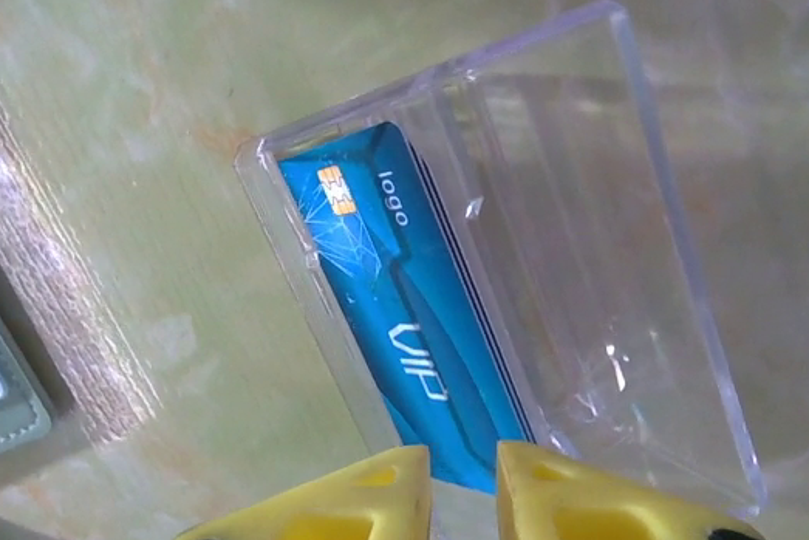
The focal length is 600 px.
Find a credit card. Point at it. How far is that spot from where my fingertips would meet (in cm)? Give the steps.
Where the fingertips would meet: at (464, 472), depth ≈ 9.3 cm
Credit card: at (364, 192), depth ≈ 12.4 cm
Ahead = object depth − fingertip depth = 12.4 − 9.3 = 3.1 cm
Right of the fingertips ≈ -2.0 cm
Down from the fingertips ≈ -4.5 cm
Straight-line distance = √(ahead² + right² + down²) = √(3.1² + (-2.0)² + (-4.5)²) = 5.8 cm
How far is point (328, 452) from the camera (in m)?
0.176
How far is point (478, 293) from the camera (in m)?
0.121
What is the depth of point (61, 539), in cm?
17.5
